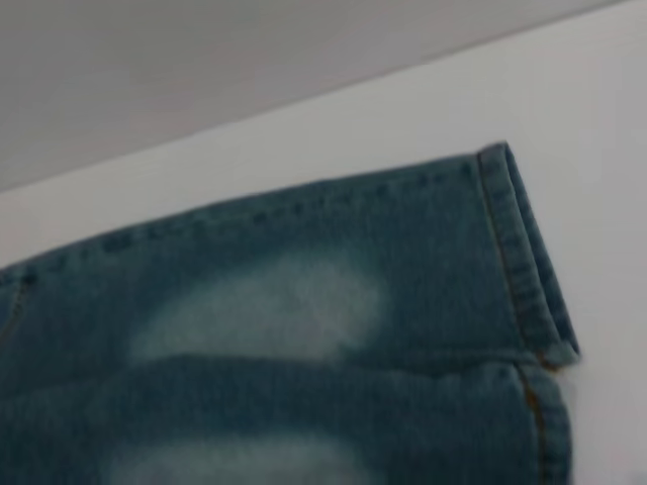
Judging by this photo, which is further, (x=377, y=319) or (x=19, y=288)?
(x=19, y=288)

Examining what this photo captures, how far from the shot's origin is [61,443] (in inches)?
13.78

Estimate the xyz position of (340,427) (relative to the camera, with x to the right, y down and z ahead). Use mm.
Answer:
(5, 89, 298)

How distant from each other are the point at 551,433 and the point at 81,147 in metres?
0.445

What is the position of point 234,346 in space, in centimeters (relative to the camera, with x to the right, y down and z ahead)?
(-5.8, 6.1, 36.6)

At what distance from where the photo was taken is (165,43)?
17.75 inches

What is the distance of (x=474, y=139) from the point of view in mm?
397

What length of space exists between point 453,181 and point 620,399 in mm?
157

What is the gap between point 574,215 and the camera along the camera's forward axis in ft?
1.104

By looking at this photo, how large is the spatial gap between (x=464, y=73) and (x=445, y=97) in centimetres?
2.5

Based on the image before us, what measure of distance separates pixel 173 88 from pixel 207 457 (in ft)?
0.957

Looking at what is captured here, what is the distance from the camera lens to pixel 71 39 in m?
0.447

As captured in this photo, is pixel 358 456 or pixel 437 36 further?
pixel 437 36

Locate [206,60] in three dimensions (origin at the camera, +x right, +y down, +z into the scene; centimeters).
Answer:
(-9.3, -13.8, 46.3)

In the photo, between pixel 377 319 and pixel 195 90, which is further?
pixel 195 90

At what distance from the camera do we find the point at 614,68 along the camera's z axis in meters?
0.387

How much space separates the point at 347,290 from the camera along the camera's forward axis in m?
0.359

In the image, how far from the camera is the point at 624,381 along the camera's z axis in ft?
0.913

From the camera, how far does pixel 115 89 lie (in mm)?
485

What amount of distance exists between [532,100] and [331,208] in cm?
14.7

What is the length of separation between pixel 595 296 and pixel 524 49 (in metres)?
0.203
